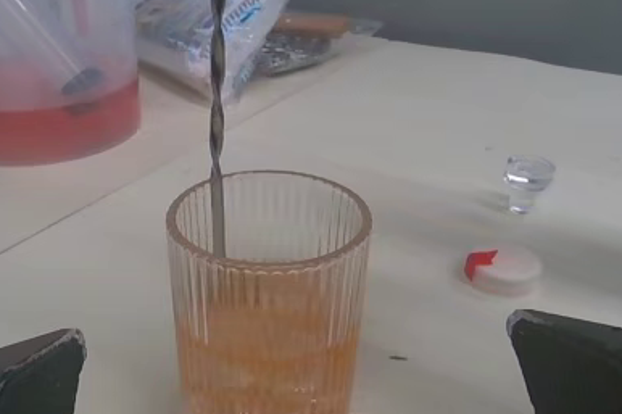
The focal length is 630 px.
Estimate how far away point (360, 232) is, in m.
0.199
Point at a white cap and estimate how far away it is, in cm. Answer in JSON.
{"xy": [506, 271], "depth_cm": 32.4}
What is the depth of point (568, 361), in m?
0.084
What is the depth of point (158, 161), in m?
0.461
